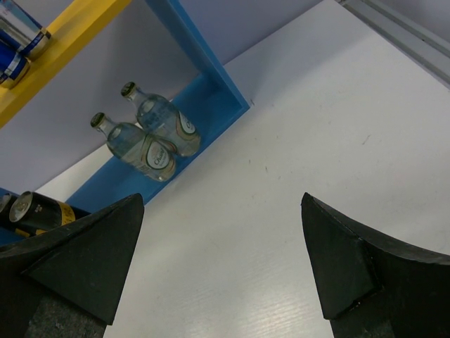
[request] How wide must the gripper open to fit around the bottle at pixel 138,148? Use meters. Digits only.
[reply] 0.059
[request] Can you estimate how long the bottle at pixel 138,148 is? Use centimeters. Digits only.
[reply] 16.6
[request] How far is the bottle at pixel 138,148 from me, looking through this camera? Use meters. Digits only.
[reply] 0.456
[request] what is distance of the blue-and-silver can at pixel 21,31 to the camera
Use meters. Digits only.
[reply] 0.357
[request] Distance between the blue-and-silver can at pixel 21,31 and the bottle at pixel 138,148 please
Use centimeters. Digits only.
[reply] 21.3
